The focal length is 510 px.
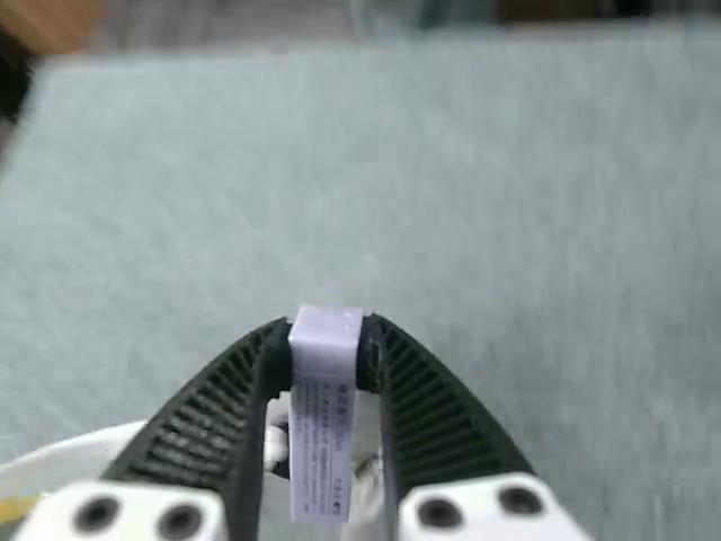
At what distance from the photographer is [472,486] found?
0.259 ft

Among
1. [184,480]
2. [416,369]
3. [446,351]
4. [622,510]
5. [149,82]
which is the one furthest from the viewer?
[149,82]

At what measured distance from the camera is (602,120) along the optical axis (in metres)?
0.372

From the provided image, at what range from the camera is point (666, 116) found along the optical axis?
0.356 m

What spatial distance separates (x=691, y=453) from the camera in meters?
0.283

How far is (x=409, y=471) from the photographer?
0.282ft

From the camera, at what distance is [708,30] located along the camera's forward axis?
36.7cm

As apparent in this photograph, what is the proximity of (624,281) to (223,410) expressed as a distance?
0.303 m

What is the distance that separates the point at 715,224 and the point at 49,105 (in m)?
0.710

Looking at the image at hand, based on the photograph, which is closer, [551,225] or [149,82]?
[551,225]

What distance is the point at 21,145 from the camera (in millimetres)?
632

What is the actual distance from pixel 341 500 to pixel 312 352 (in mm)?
55

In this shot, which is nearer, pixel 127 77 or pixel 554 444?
pixel 554 444

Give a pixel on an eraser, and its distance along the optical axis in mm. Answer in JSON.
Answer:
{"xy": [325, 428], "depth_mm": 141}

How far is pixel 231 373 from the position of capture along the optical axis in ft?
0.366

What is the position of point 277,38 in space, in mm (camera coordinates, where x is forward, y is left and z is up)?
(1486, 220, 654)

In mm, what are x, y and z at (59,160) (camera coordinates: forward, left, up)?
(594, 340, 121)
